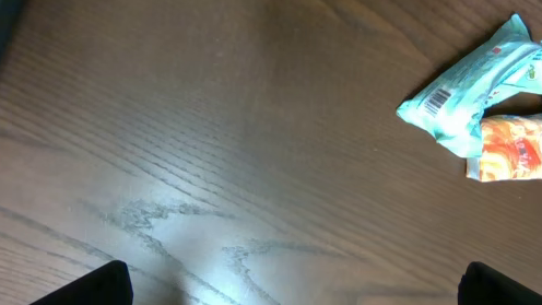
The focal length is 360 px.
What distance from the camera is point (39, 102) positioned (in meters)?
0.28

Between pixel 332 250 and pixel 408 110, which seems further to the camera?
pixel 332 250

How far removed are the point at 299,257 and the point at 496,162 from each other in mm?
184

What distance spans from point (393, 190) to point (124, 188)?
228 millimetres

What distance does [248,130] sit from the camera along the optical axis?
292 millimetres

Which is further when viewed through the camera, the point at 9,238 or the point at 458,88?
the point at 9,238

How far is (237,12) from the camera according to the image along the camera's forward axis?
0.28 m

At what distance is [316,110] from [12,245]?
0.884ft

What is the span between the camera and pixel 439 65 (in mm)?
291

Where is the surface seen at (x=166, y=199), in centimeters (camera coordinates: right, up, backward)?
(-8.5, -3.9, -29.8)

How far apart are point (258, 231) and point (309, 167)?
0.231 ft

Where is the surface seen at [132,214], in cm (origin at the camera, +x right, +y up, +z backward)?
(-11.3, -5.1, -29.9)

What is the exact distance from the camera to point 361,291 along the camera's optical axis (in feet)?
1.06

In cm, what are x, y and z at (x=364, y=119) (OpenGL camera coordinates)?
(7.9, 2.8, -29.6)

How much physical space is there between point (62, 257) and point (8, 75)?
5.82 inches

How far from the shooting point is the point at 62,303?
73 millimetres

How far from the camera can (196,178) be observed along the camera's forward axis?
29.7 cm

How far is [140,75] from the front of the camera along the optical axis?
281 mm

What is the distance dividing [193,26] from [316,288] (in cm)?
24.5

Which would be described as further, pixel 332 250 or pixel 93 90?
pixel 332 250

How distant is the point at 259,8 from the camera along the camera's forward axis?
0.28 meters
